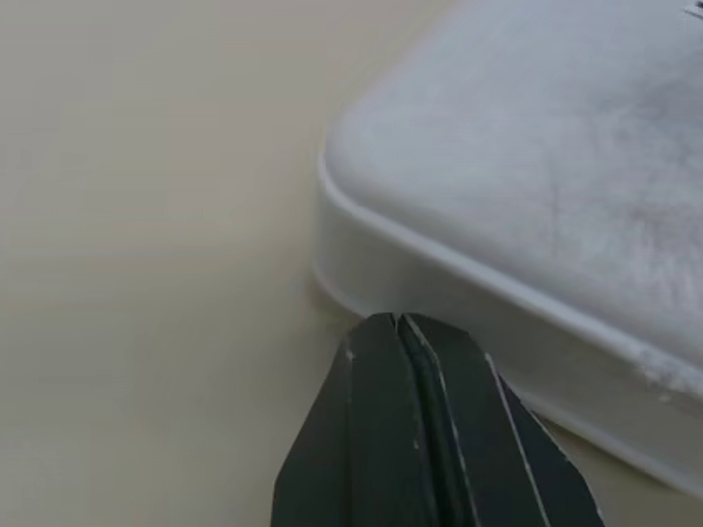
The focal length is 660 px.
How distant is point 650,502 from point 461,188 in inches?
2.06

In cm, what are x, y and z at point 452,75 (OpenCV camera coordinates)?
(1.6, -2.9, 10.3)

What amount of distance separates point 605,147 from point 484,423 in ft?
0.163

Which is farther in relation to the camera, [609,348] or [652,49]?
[652,49]

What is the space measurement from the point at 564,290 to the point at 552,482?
0.028 m

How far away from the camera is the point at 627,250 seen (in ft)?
0.272

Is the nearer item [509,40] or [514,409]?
[514,409]

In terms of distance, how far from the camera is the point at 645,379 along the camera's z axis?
0.080 m

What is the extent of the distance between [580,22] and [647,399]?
66 mm

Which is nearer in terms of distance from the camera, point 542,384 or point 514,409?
point 514,409

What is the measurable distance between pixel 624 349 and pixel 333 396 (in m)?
0.036

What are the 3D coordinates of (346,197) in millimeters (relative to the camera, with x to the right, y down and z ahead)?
(-1, -9, 93)

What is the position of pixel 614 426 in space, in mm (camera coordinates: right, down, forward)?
(36, 22, 90)

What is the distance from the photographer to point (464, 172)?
0.294ft

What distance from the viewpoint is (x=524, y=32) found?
0.365 feet

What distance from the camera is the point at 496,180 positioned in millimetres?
89

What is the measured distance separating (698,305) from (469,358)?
2.9 cm

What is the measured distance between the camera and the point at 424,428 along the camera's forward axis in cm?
6.4

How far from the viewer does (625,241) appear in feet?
0.275

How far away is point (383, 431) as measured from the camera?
0.205 feet

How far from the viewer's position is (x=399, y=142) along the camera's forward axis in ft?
0.307
